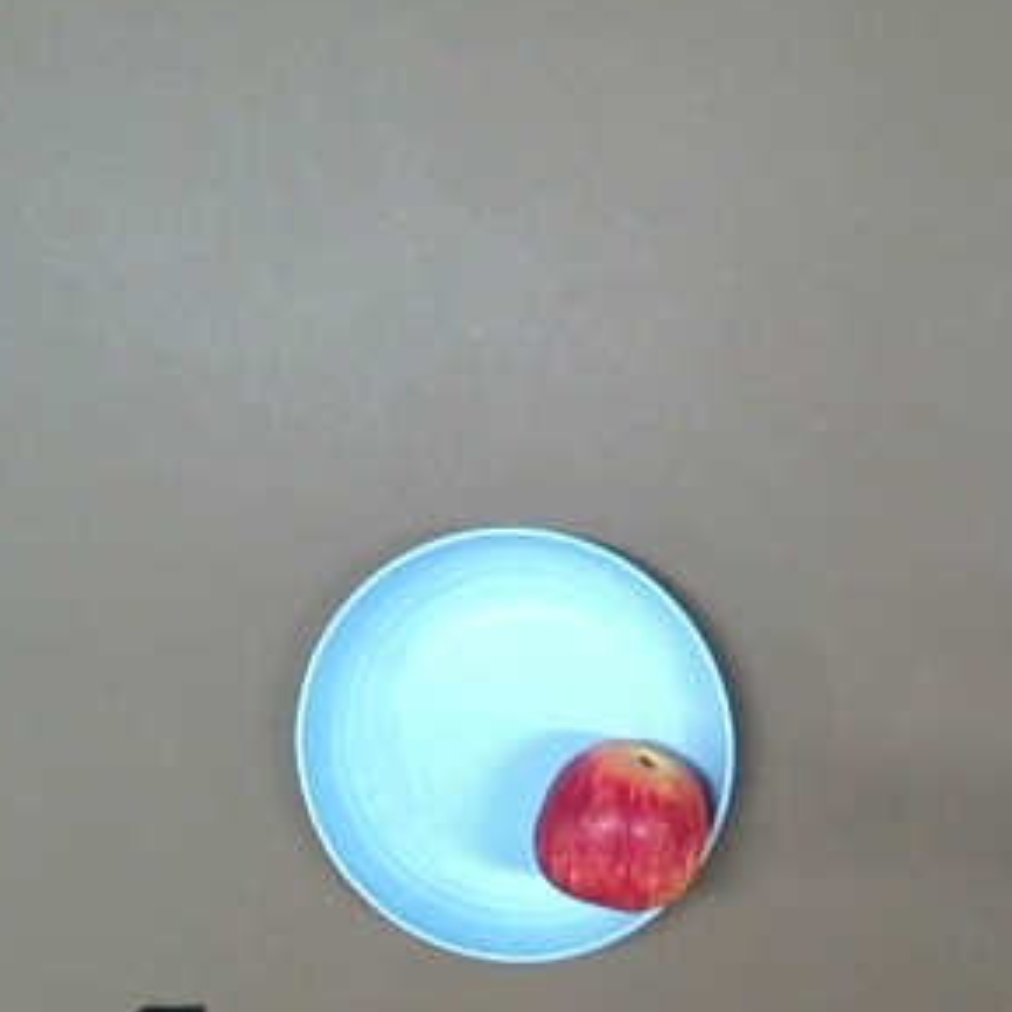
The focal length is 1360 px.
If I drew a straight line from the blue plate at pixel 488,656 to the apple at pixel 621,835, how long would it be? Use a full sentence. The apple at pixel 621,835 lies at a distance from the blue plate at pixel 488,656 of about 11.3 cm.
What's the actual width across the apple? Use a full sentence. For the apple, the width is 7.1 cm.
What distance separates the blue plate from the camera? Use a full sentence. Seen from the camera, the blue plate lies at a depth of 62.5 cm.
